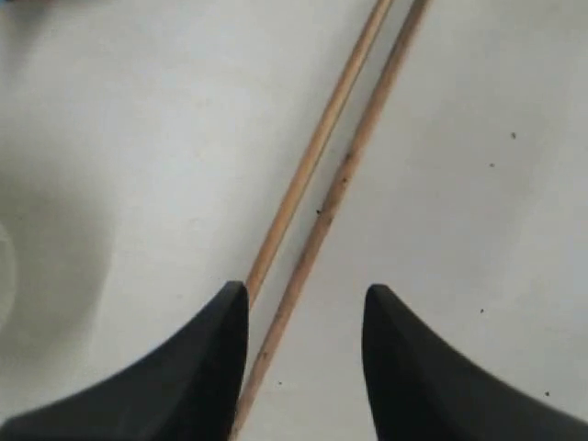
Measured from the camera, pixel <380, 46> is 185 mm away.
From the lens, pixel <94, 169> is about 195 mm away.
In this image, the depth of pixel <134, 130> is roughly 192 mm.
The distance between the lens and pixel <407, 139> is 190 mm.
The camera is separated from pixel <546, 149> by 188 mm.
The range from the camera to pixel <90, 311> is 205 mm.
